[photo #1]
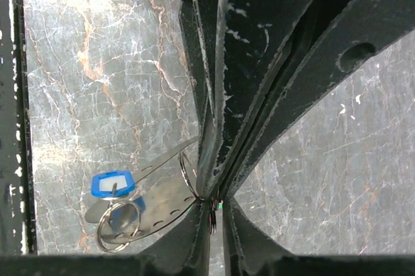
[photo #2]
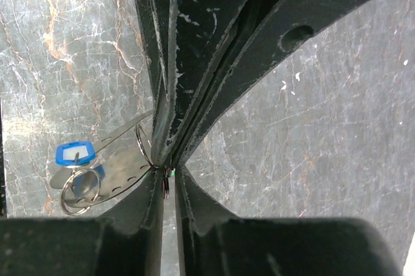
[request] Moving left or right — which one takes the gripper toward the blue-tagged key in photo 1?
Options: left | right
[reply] left
